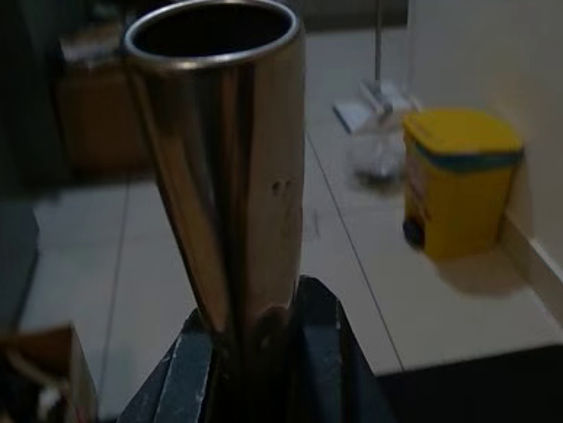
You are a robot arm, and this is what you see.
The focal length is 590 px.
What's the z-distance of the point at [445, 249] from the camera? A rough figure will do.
The z-distance from the camera to the point at [445, 249] is 127 cm.
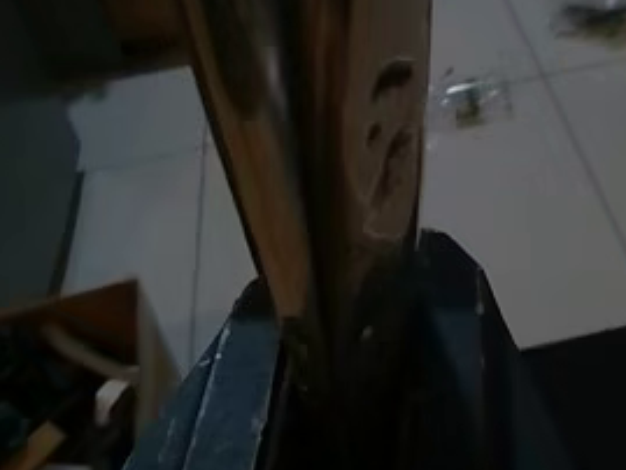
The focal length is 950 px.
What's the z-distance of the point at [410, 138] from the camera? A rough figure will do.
The z-distance from the camera to the point at [410, 138] is 7 cm.
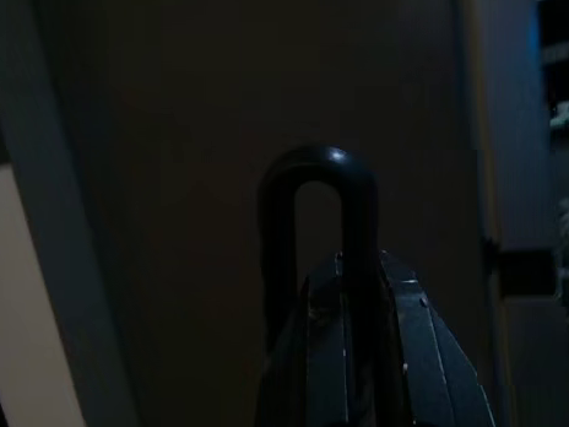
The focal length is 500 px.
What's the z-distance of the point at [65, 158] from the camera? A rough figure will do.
The z-distance from the camera to the point at [65, 158] is 63 cm.
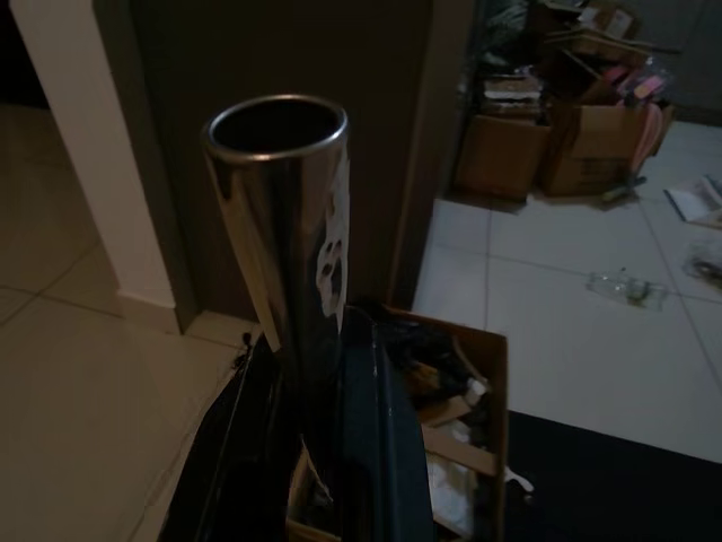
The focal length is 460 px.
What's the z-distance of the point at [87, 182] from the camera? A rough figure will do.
The z-distance from the camera to the point at [87, 182] is 83 cm.
